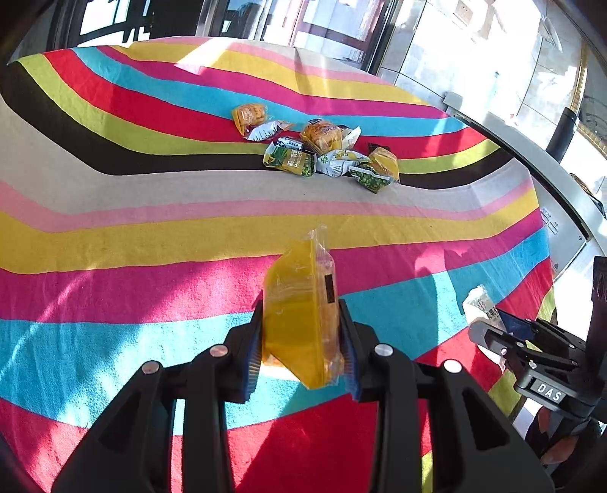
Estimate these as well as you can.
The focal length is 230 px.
Less than 4.2 centimetres between the lens and point [235, 395]? (yes/no)
Answer: No.
Is the white packet seen at [479, 307] in front of point [317, 435], as seen from the camera? (yes/no)
Answer: No.
Depth reading at the yellow cake packet seen at [302, 315]? Give it in centimeters.
Answer: 9.6 centimetres.
Point [315, 374] — depth? Give it in centimeters.
Answer: 8.6 centimetres.
